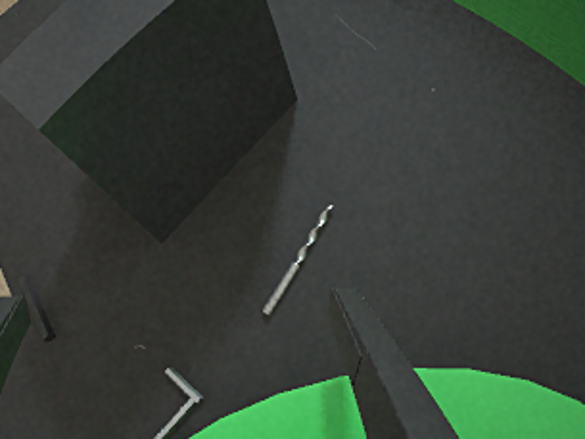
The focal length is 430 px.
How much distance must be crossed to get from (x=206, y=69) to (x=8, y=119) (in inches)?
8.23

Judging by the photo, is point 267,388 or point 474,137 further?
point 474,137

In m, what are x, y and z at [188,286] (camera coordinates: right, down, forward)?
(-0.045, 0.029, 0.182)

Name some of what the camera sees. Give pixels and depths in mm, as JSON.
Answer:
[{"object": "hex key", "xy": [169, 426], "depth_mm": 152}, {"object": "block", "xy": [156, 75], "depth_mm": 141}]

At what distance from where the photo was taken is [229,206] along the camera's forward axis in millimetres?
197

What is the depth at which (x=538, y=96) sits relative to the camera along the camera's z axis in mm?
196

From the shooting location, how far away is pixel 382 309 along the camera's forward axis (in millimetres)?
164

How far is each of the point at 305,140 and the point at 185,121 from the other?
0.064m

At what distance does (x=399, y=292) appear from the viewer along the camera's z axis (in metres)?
0.166

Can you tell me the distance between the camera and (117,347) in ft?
0.572

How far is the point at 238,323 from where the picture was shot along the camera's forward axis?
0.562 ft

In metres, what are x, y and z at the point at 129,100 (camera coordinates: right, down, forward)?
(-0.054, -0.042, 0.138)

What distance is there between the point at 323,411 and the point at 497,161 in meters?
0.131

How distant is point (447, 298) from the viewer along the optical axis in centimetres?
16.2

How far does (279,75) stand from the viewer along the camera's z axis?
19.6 cm

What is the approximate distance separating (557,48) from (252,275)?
1.554 ft
